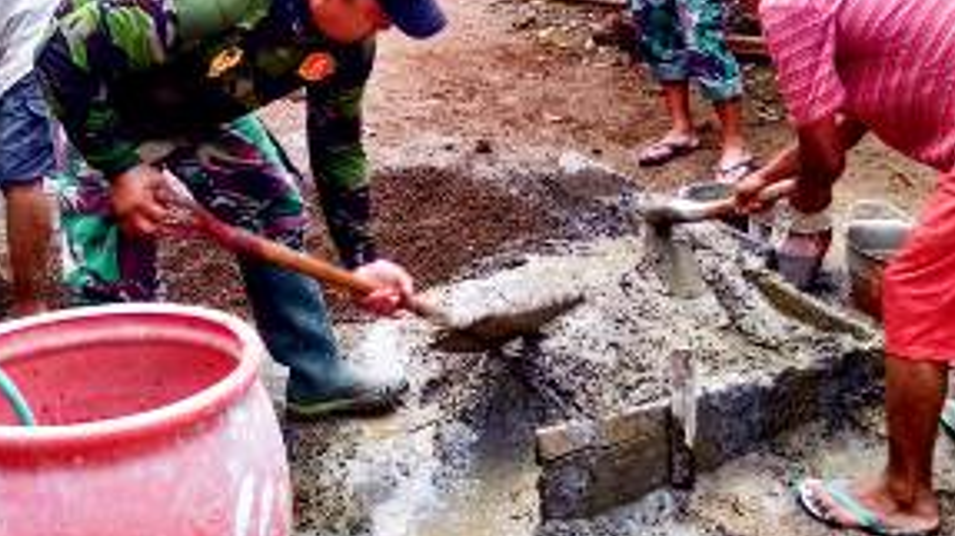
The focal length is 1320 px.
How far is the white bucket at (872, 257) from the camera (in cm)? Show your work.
Endpoints: (892, 205), (856, 308)
Actual size ≈ 35.4 cm
Size in pixels = √((892 - 856)² + (308 - 205)²) = 109 px
Depth = focal length × actual size / size in pixels = 1320 × 35.4 / 109 = 428.7 cm
